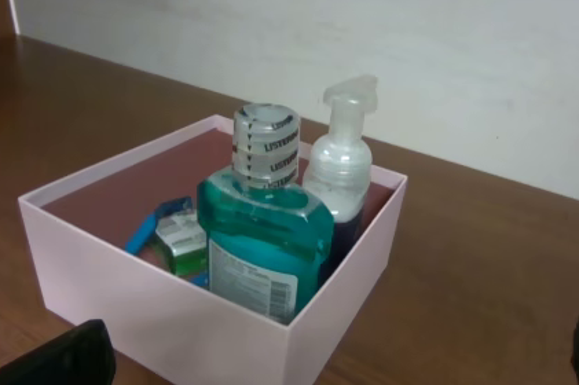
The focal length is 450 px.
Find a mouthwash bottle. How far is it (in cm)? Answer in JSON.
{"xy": [266, 222], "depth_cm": 22.0}
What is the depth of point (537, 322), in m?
0.365
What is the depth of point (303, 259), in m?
0.226
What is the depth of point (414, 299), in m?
0.372
